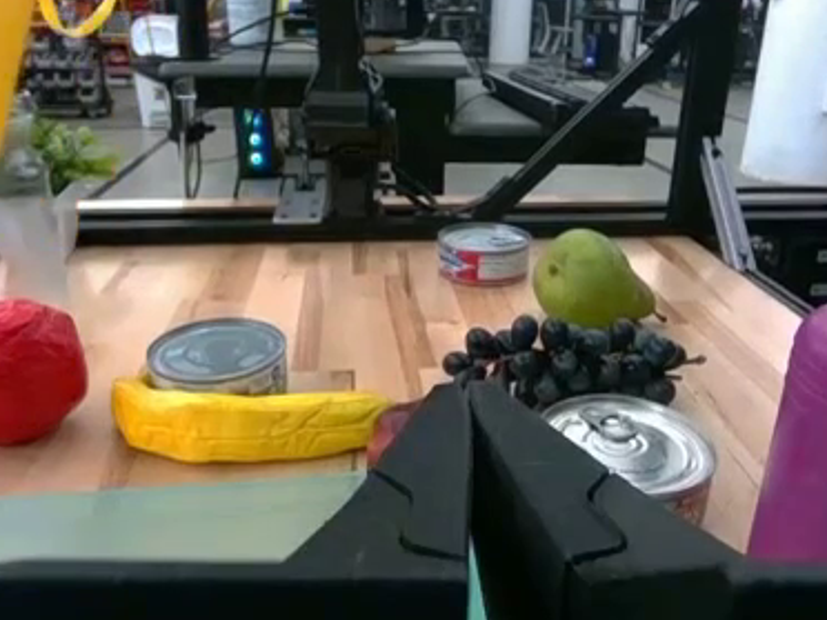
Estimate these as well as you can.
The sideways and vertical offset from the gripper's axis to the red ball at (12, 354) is 21.9cm left and 10.9cm down.
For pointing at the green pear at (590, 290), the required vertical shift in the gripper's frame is down.
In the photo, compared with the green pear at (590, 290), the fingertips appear lower.
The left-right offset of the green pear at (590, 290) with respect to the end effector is 12.5cm right.
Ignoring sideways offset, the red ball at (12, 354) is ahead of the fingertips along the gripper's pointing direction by 24.8cm.
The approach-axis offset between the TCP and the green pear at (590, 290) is 39.6cm.
